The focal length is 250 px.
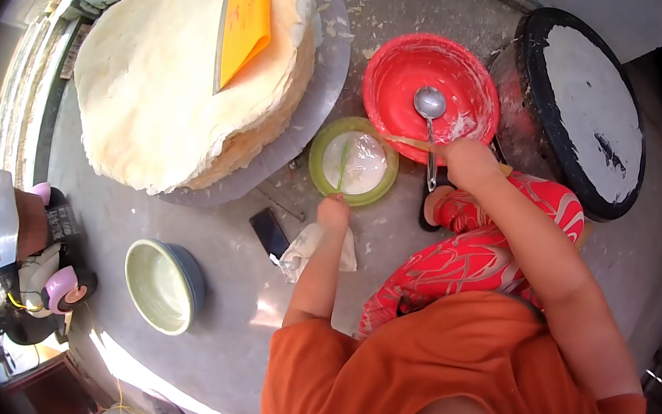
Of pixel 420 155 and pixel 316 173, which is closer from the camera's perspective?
pixel 420 155

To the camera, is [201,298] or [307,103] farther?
[201,298]

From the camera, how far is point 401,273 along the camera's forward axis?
0.436 meters

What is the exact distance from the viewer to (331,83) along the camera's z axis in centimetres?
39.9

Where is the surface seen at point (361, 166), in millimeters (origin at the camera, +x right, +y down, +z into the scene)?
(82, -108, 672)

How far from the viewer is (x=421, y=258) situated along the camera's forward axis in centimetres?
42.2

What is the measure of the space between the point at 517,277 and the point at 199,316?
0.999 metres

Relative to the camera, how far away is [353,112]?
0.700 metres

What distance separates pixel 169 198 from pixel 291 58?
14.60 inches

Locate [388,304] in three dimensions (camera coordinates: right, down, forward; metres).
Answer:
(0.096, 0.166, 0.397)

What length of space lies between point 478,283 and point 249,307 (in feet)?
2.307

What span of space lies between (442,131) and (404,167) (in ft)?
0.524

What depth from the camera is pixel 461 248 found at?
36.6 cm

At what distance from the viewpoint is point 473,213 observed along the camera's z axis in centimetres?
42.2

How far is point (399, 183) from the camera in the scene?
0.698 metres

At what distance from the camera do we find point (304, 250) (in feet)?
2.263

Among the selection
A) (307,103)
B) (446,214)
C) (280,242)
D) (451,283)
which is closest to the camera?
(451,283)

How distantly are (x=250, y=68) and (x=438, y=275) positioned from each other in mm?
416

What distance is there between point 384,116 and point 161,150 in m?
0.557

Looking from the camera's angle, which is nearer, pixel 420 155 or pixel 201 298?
pixel 420 155

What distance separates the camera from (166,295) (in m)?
0.774

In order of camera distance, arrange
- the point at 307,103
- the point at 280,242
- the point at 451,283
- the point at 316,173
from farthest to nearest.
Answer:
1. the point at 280,242
2. the point at 316,173
3. the point at 307,103
4. the point at 451,283

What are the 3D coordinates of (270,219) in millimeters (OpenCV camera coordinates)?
(-180, 39, 736)
